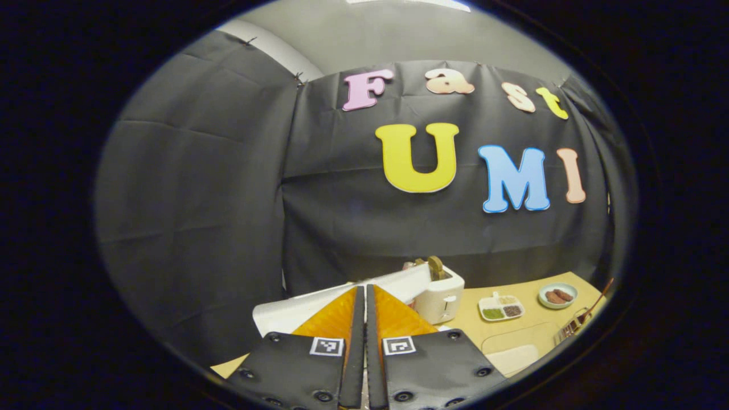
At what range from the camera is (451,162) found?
0.658 meters

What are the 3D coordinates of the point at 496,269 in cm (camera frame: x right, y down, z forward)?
(55.3, 29.8, 57.0)

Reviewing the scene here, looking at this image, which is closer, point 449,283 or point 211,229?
point 449,283

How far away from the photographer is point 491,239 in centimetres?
59.4

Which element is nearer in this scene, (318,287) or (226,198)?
(226,198)

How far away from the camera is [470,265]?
616 millimetres

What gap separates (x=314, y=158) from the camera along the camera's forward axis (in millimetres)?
856

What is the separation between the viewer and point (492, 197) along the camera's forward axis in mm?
605

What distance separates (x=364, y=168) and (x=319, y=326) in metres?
0.744

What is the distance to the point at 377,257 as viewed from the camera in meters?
0.747

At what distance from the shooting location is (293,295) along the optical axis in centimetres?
90.3

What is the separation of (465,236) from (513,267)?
11.89 inches

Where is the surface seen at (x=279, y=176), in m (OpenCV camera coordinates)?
(-0.458, -0.184, 0.888)

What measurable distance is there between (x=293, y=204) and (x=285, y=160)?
29.4cm

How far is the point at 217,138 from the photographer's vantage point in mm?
519

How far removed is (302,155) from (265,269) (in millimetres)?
688

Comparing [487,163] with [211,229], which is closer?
[211,229]

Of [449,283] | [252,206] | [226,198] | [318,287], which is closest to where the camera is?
[449,283]

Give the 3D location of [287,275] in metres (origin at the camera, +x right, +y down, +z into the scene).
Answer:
(-0.434, 0.446, 0.895)

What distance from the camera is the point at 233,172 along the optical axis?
623 millimetres

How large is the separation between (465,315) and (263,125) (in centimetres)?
126.6

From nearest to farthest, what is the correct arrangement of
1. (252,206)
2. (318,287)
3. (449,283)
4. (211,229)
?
(449,283)
(211,229)
(252,206)
(318,287)

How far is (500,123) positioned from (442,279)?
2.636 feet
